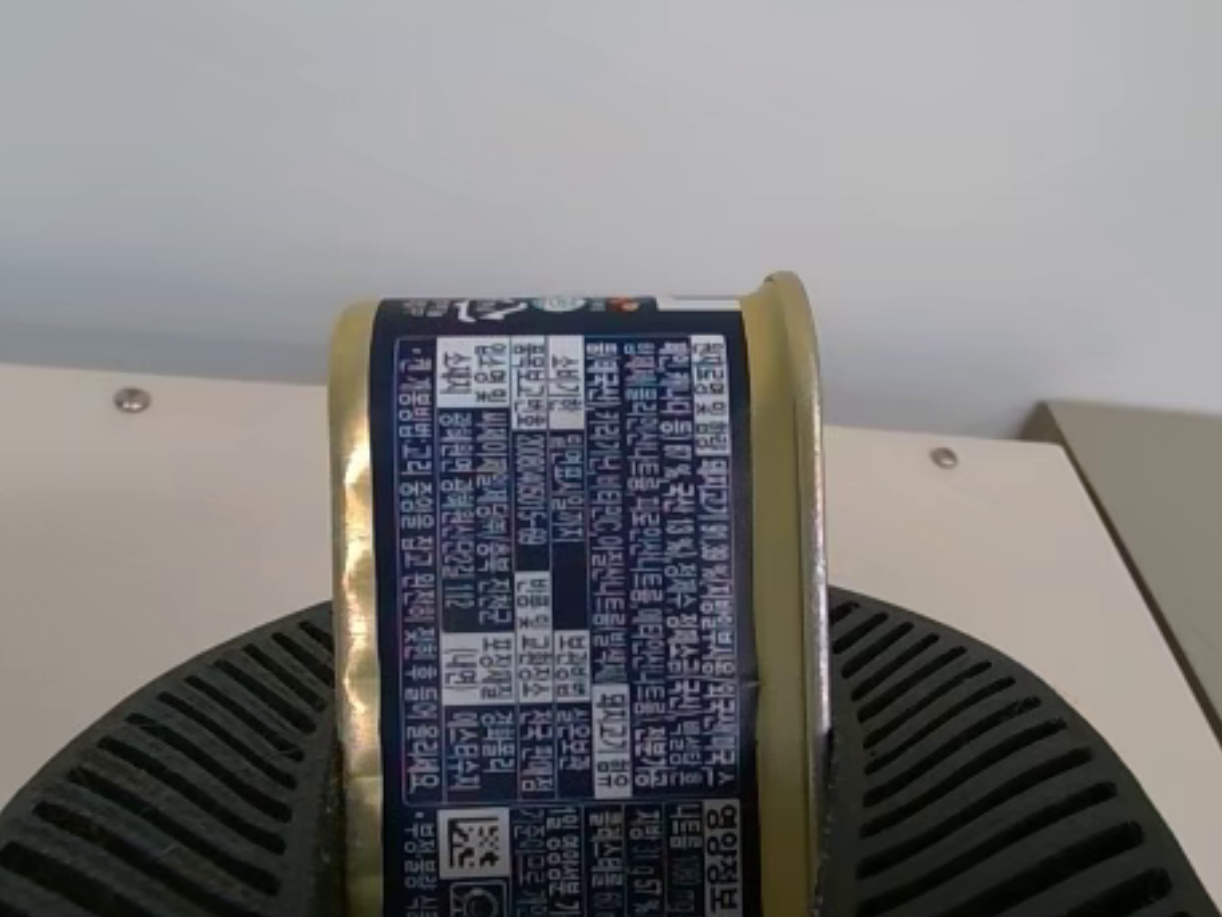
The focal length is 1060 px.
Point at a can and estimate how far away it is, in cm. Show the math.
Position in the image: (582, 677)
Endpoints: (338, 712), (828, 695)
Size in the image = √((828 - 338)² + (712 - 695)²) = 490 px
Physical size ≈ 4.4 cm
Distance = focal length × physical size / size in the image = 1060 × 4.4 / 490 = 9.5 cm
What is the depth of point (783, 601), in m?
0.095
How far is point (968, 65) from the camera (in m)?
0.466
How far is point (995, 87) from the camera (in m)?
0.476
